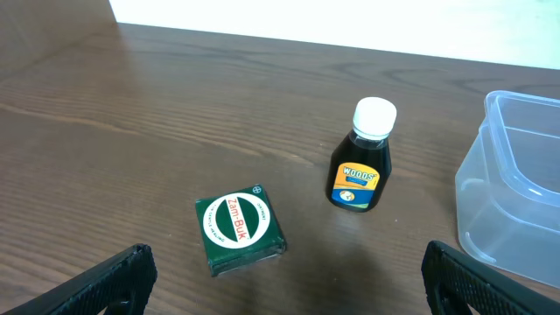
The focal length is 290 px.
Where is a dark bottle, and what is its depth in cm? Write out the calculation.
Position in the image: (360, 158)
Edge pixels: (337, 147), (391, 160)
Size in pixels = √((391 - 337)² + (160 - 147)²) = 56 px
Actual size ≈ 4.7 cm
Distance = focal length × actual size / size in pixels = 290 × 4.7 / 56 = 24.3 cm
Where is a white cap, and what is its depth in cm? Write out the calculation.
Position in the image: (376, 110)
Edge pixels: (368, 138), (379, 98)
Size in pixels = √((379 - 368)² + (138 - 98)²) = 41 px
Actual size ≈ 3.2 cm
Distance = focal length × actual size / size in pixels = 290 × 3.2 / 41 = 22.6 cm
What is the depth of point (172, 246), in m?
0.251
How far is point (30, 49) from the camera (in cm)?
49.0
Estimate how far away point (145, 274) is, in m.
0.093
